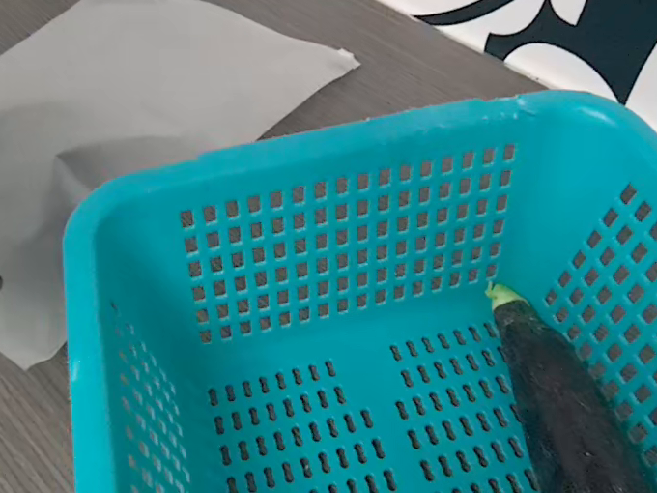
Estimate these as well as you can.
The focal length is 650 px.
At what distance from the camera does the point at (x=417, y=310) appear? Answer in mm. 359 millimetres.
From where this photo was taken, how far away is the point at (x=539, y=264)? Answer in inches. 13.8 inches.
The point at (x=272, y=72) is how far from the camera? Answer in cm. 51.5 centimetres.
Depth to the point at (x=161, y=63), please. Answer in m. 0.512 metres.
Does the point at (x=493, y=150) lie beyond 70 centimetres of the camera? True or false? False.
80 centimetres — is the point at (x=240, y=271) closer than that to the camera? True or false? True.
